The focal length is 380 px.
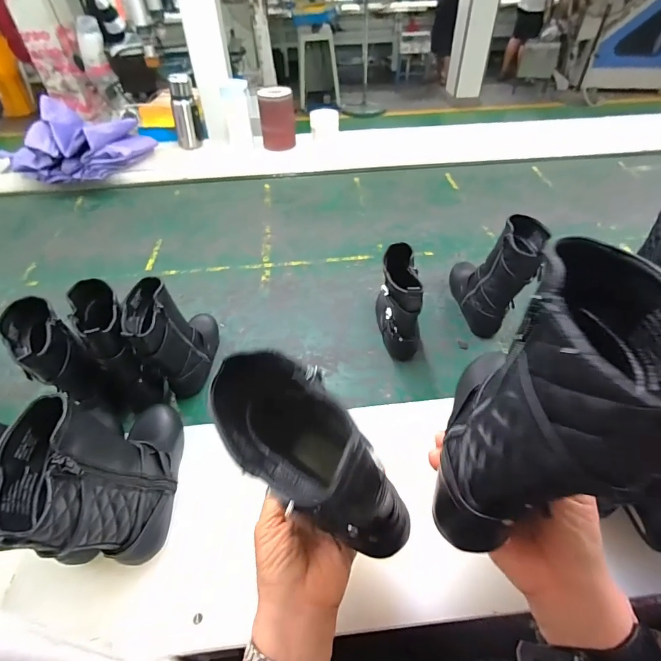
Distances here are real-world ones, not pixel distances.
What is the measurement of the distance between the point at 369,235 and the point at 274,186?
0.394 metres

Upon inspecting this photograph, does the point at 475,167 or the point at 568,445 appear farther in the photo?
the point at 475,167

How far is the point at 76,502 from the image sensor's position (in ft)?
0.950

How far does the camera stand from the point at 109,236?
3.089ft

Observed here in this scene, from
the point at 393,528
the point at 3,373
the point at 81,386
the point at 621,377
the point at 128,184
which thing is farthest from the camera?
the point at 128,184

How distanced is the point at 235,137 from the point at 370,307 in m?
0.819

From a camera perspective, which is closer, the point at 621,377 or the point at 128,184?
the point at 621,377

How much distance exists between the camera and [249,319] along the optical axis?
729 millimetres

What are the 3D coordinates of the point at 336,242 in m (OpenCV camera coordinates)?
(0.015, -0.208, 0.912)

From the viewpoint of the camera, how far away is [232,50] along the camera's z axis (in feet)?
6.256

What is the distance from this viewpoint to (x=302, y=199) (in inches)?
42.40

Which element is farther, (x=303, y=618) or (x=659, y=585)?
(x=659, y=585)

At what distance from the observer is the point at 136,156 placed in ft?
3.624

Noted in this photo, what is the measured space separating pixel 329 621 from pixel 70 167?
1.240m

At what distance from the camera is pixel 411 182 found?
1103 mm

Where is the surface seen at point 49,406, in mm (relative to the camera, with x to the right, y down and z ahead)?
(-234, 63, 320)

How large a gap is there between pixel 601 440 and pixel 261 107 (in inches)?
49.43

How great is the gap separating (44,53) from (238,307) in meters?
1.135

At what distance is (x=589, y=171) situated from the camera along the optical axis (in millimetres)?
1133

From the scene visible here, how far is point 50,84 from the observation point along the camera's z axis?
4.011ft

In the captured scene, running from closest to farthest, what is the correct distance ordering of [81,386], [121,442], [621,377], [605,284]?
[621,377], [605,284], [121,442], [81,386]

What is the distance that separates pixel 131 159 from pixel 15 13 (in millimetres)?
555

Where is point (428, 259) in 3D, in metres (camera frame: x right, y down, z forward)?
(0.221, -0.160, 0.868)
